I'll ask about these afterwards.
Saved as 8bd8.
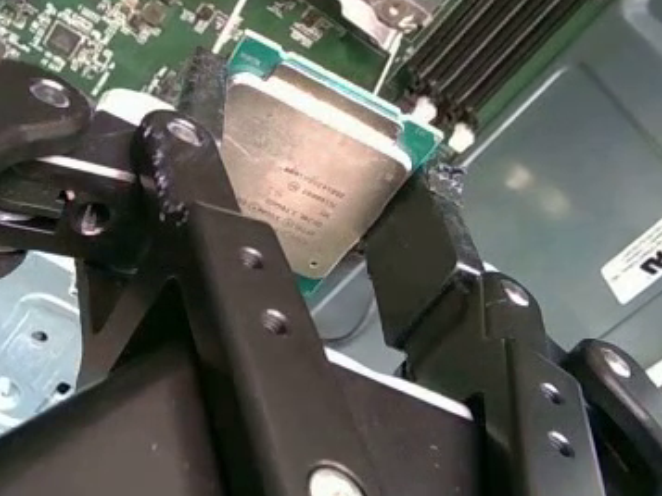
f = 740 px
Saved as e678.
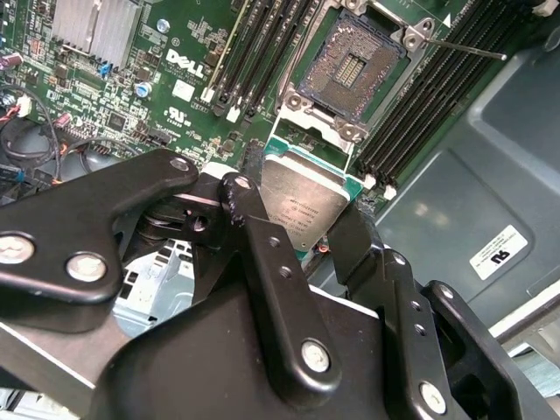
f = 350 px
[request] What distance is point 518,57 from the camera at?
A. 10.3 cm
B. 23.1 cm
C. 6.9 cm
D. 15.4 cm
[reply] B
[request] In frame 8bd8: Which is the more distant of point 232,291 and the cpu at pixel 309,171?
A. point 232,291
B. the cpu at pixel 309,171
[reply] B
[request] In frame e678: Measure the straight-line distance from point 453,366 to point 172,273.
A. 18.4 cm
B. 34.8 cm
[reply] A
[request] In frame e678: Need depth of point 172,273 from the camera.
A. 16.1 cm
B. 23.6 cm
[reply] B
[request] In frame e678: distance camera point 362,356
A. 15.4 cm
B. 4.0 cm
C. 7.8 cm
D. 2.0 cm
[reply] C
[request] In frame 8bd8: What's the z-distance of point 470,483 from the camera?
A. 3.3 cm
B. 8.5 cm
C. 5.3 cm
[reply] B
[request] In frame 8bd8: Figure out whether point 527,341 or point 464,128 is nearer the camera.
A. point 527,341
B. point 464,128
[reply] A
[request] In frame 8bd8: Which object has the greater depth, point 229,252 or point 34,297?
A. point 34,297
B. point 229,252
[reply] A
